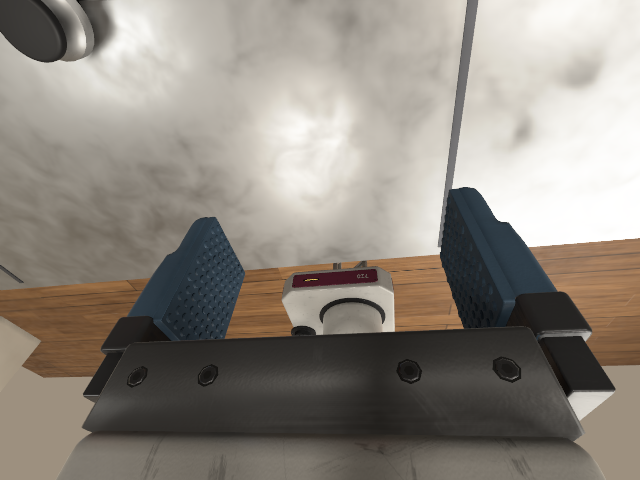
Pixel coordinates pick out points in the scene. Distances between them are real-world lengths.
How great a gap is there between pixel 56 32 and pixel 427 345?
1.385ft

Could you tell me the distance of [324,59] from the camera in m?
0.331

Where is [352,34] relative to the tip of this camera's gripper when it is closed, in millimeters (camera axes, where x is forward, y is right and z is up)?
(183, 30, 219)

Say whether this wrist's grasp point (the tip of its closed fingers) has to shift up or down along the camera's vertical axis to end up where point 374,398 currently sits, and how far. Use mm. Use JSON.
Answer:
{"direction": "down", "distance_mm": 31}

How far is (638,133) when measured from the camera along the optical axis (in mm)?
367

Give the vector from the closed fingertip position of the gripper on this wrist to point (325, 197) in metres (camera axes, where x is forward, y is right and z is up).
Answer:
(0.328, 0.003, 0.065)

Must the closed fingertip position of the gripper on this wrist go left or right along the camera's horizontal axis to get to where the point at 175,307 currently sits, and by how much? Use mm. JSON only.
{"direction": "left", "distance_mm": 52}

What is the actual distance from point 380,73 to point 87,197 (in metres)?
0.493

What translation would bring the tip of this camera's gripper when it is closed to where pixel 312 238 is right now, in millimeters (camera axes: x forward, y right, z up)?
(389, -19, 1)

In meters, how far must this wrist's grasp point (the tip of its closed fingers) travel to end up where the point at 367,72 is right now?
0.286

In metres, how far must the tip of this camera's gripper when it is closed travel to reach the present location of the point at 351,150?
0.301

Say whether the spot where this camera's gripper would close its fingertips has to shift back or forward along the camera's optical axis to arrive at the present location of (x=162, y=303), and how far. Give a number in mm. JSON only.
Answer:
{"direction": "back", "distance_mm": 38}

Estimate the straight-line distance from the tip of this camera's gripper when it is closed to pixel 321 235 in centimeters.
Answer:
38.3

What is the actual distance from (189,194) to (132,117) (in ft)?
0.416

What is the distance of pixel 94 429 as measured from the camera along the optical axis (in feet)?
0.201

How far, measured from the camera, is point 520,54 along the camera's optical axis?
31.8cm

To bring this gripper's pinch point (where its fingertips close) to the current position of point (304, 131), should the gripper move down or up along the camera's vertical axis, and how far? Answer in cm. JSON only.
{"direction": "up", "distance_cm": 14.3}

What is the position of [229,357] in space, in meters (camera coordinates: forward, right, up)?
(0.067, -0.021, -0.027)

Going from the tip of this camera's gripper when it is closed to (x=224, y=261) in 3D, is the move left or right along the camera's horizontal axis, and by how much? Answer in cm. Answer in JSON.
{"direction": "left", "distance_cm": 4.7}

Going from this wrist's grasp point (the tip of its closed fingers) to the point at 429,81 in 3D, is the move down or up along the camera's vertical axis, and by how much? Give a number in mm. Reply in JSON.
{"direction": "up", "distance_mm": 183}
